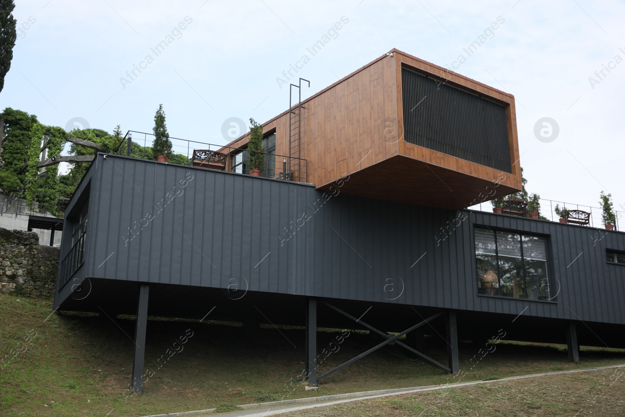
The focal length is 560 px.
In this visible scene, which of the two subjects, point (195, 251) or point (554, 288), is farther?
point (554, 288)

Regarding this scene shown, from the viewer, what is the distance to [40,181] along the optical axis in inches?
1101

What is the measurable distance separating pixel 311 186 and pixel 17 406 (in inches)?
331

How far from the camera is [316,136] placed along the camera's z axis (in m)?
15.8

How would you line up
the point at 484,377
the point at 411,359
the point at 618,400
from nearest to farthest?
the point at 618,400 → the point at 484,377 → the point at 411,359

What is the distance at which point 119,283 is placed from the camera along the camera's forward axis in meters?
12.7

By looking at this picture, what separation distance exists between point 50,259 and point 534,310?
15280 mm

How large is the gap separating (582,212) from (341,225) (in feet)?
32.6

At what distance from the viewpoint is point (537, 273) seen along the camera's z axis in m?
18.2

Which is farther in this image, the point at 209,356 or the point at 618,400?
the point at 209,356

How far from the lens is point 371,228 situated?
15.6 metres

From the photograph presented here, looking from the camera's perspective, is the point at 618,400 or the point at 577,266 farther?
the point at 577,266

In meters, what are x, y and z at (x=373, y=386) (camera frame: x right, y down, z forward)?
(1.58, 4.60, 14.44)

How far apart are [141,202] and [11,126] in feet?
66.1

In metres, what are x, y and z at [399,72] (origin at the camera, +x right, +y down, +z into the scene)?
(2.11, -3.28, 13.48)

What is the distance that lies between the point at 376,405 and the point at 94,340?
26.7 ft

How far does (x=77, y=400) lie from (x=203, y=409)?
256 centimetres

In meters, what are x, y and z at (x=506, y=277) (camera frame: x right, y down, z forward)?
(6.14, 2.19, 17.70)

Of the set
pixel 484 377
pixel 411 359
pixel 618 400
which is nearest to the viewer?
pixel 618 400

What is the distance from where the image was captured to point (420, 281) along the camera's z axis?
16.0 m

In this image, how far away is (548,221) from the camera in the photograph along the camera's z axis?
18.7 meters

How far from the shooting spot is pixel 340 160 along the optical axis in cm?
1462

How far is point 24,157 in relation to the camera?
28375 millimetres
